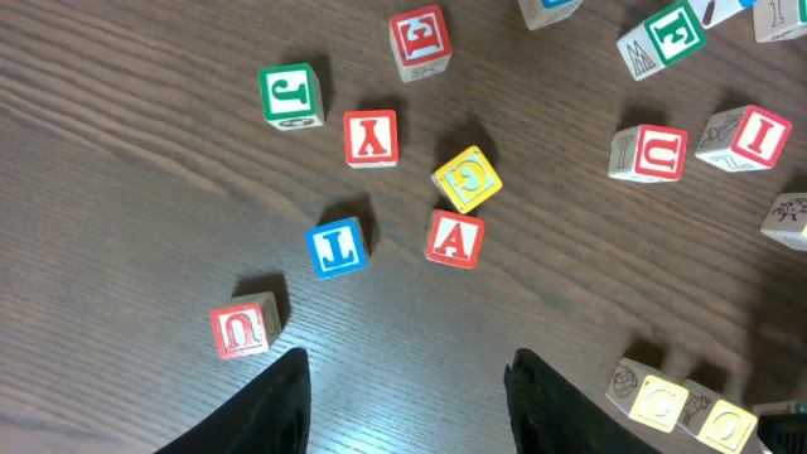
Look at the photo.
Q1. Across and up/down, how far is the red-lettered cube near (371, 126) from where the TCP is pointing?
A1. left by 0.020 metres, up by 0.020 metres

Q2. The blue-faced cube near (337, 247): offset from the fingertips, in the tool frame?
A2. left by 0.040 metres, down by 0.044 metres, forward by 0.139 metres

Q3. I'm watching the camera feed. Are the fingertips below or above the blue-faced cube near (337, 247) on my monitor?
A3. below

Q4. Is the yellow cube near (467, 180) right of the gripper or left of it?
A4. right

